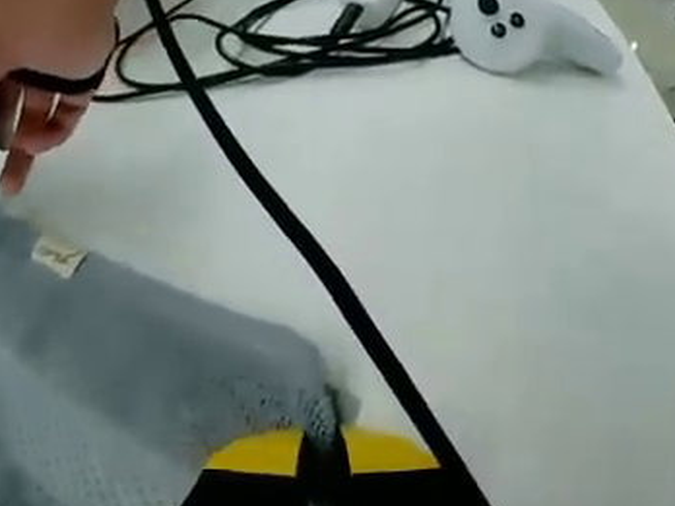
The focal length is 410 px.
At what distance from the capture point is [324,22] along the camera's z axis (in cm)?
29.5

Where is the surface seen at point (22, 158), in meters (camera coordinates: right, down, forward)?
(-0.167, -0.049, 0.166)

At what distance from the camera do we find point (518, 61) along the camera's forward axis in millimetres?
230

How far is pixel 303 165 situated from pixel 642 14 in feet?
12.538

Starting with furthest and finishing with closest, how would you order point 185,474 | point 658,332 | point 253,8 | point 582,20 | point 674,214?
point 253,8, point 582,20, point 674,214, point 658,332, point 185,474

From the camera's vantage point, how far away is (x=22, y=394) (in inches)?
5.06

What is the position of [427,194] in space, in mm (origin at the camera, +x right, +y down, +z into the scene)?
(41, -26, 184)

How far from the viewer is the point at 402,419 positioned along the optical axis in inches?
5.04

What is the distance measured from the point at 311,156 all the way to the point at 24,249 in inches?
6.56

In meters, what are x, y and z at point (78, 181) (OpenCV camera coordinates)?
(-0.153, -0.042, 0.206)

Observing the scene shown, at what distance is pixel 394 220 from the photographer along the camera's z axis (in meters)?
0.176

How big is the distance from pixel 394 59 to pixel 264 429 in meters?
0.232

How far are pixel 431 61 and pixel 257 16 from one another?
0.163m

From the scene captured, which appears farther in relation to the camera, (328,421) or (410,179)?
(410,179)

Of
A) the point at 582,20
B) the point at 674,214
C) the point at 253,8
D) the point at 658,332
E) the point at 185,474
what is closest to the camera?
the point at 185,474

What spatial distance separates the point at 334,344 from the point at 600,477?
0.366 feet

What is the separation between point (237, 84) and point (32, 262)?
0.551 feet

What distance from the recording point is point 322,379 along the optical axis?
0.135 meters

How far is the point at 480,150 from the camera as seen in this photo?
0.657 ft

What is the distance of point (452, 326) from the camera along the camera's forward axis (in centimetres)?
14.6

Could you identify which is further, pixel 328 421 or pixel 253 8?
pixel 253 8

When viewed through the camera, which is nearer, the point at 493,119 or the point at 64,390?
the point at 64,390

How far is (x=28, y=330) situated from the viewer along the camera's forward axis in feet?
0.482
